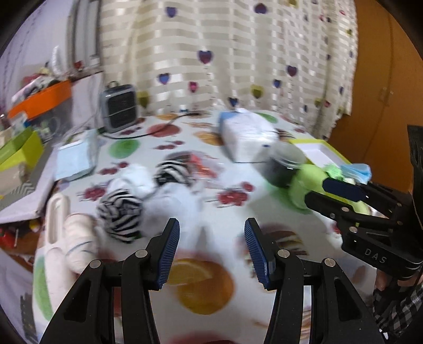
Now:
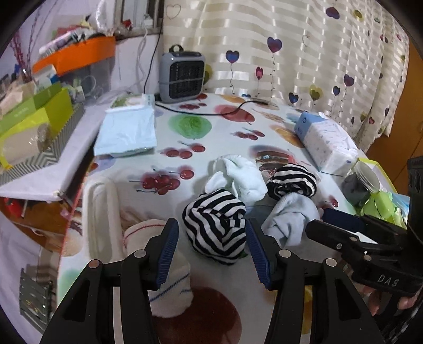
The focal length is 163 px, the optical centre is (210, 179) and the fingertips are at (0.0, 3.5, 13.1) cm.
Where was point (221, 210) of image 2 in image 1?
[114, 202]
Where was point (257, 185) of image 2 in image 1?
[144, 182]
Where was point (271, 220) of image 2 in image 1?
[145, 205]
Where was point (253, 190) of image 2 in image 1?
[142, 186]
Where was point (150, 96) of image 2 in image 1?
[91, 131]
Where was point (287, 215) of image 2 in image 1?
[156, 200]
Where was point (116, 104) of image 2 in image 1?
[67, 142]
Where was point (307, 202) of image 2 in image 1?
[180, 187]
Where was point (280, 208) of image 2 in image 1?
[157, 195]
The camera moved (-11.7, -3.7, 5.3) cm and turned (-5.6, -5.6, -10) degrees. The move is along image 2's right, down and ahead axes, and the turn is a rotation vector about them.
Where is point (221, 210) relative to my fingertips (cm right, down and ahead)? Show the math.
Same point in image 1: (114, 202)
Lens distortion: too large to triangulate
Estimated depth ≈ 14.2 cm
Right of the camera = (x − centre x) × depth ÷ focal length = (221 − 210) × 14.2 ÷ 163 = 1.0 cm
Down from the camera = (y − centre y) × depth ÷ focal length = (210 − 179) × 14.2 ÷ 163 = 2.7 cm
From the fingertips = (right, down, depth) − fingertips = (1.0, 2.7, 14.2) − (0.0, 3.5, 13.1) = (1.0, -0.8, 1.1) cm
If I closed now, would that point be between the fingertips? maybe
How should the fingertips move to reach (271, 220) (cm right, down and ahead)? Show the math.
Same point in image 1: (145, 205)
Lens distortion: too large to triangulate
Estimated depth ≈ 13.7 cm
Right of the camera ≈ 5.4 cm
Down from the camera ≈ 3.7 cm
From the fingertips = (right, down, depth) − fingertips = (5.4, 3.7, 13.7) − (0.0, 3.5, 13.1) = (5.4, 0.2, 0.6) cm
If I closed now, would that point be between the fingertips? no
